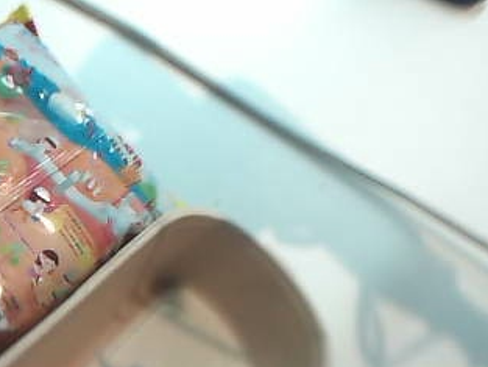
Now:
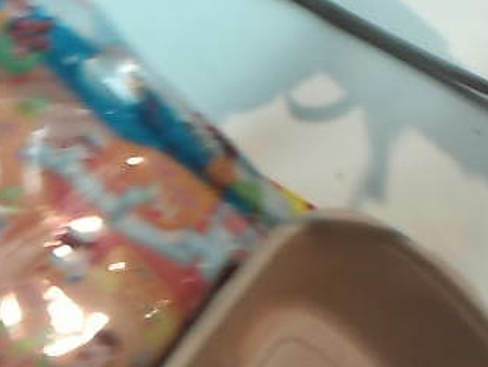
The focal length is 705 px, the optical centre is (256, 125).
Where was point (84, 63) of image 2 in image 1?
[51, 96]
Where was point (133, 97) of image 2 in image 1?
[79, 119]
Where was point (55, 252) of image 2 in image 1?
[25, 201]
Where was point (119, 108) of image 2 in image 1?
[70, 124]
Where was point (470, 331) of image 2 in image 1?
[285, 299]
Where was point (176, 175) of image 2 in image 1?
[102, 169]
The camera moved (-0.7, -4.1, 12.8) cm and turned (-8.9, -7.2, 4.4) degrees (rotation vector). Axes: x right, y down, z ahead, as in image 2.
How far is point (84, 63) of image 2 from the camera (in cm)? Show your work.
Same point in image 1: (51, 96)
Lens distortion: small
With the camera's turn undone = (51, 96) rotated by (8.9, 7.2, -4.4) degrees = (136, -1)
Shift in y = -1 - 63 = -64 px
Pixels from centre = -1 - 125 = -126 px
Depth = (focal length × move down - pixels from centre × move ahead) / shift = (705 × (-4.1) - (-126) × 12.8) / (-64) = (-2890.5 - (-1612.8)) / (-64) = -1277.7 / (-64) = 20.0 cm
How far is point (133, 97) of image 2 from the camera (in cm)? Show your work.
Same point in image 1: (79, 119)
Lens distortion: small
With the camera's turn undone = (79, 119) rotated by (8.9, 7.2, -4.4) degrees = (165, 20)
Shift in y = 20 - 97 = -77 px
Pixels from centre = 20 - 125 = -105 px
Depth = (focal length × move down - pixels from centre × move ahead) / shift = (705 × (-4.1) - (-105) × 12.8) / (-77) = (-2890.5 - (-1344)) / (-77) = -1546.5 / (-77) = 20.1 cm
